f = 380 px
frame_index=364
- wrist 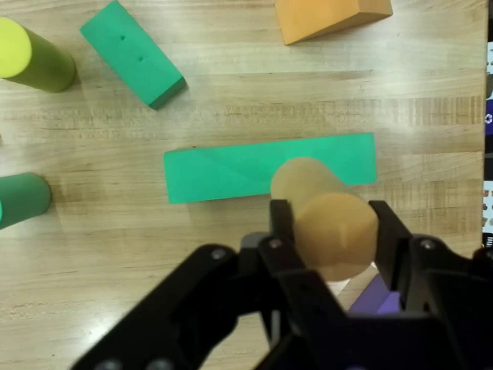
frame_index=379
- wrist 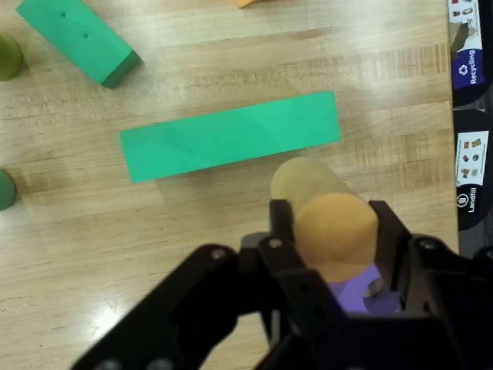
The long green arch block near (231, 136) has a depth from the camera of 26.1 centimeters.
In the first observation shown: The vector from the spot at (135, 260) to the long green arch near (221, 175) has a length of 13.8 centimeters.
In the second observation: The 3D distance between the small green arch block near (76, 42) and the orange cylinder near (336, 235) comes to 24.2 centimeters.
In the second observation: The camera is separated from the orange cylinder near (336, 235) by 14.4 centimeters.
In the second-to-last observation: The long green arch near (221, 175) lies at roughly 26.5 centimeters from the camera.
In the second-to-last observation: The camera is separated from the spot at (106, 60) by 29.0 centimeters.
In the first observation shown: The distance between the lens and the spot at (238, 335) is 35.6 centimeters.
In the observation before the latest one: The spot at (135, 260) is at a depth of 34.5 centimeters.
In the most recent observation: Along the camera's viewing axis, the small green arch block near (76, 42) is 27.9 centimeters out.
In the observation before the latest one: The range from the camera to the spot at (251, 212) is 34.6 centimeters.
